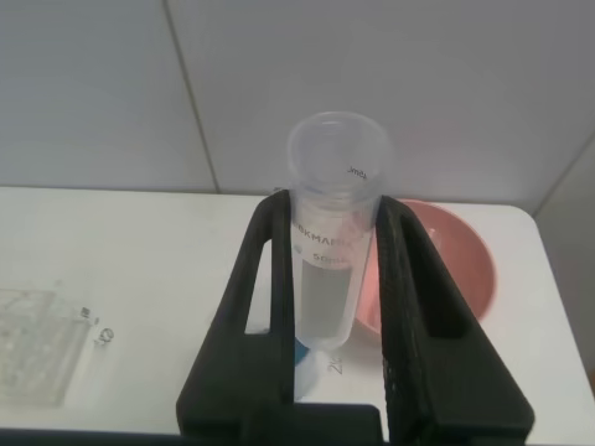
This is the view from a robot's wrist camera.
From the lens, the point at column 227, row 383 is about 7.1 centimetres away.
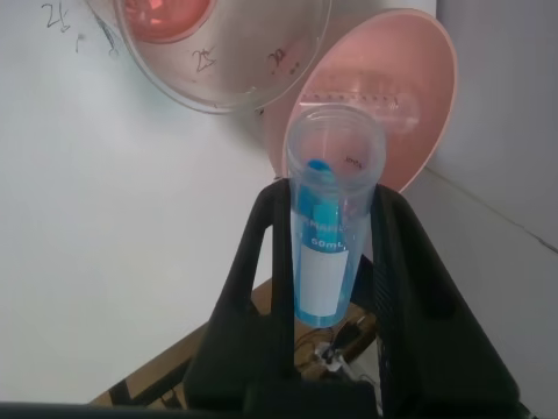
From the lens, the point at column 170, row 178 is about 27.5 centimetres away.
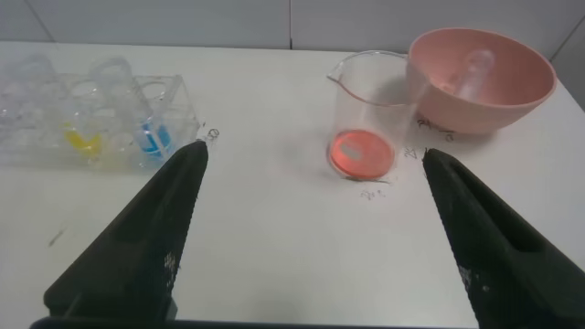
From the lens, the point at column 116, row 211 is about 29.8 centimetres away.
